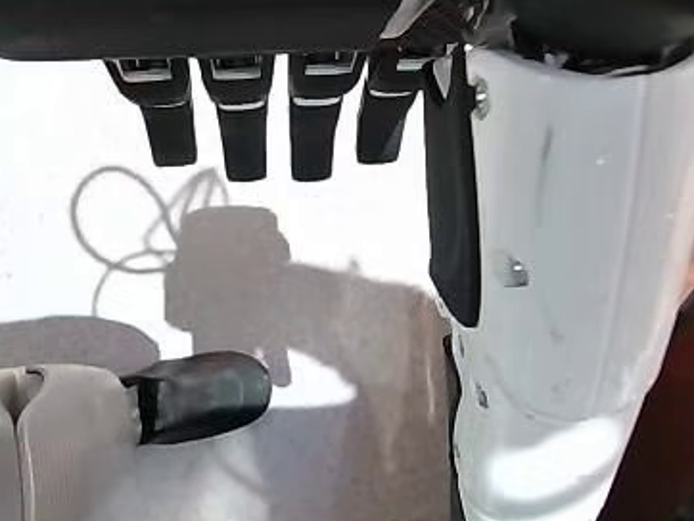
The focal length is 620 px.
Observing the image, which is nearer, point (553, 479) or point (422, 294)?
point (553, 479)

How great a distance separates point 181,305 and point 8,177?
16.2cm

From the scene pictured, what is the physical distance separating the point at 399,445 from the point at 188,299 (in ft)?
0.63

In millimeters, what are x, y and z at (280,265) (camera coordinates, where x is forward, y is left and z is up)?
(481, 52, -4)

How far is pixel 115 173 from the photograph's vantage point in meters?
0.46

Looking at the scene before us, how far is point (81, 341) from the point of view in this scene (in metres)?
0.44

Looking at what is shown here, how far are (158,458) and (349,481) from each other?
0.462 ft

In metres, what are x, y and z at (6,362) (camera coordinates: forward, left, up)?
(0.420, 0.240, -0.073)

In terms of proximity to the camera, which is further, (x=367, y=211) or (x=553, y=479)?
(x=367, y=211)

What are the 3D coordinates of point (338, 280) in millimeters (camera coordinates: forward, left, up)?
(491, 8, -15)

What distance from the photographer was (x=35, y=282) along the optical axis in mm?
432

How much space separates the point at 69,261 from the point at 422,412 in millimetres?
290

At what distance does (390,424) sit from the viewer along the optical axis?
0.49 m

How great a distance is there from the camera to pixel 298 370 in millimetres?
474

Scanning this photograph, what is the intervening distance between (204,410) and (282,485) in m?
0.09

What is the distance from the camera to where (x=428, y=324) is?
0.51m

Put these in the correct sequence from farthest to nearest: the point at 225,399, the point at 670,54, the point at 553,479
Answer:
the point at 225,399 → the point at 553,479 → the point at 670,54

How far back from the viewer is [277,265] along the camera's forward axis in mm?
481

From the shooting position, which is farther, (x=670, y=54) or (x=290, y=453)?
(x=290, y=453)

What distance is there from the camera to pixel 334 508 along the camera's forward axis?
46.7cm

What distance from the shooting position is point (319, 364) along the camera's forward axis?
47.9cm

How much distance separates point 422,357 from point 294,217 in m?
0.15

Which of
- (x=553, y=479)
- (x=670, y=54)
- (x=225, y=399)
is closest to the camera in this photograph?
(x=670, y=54)
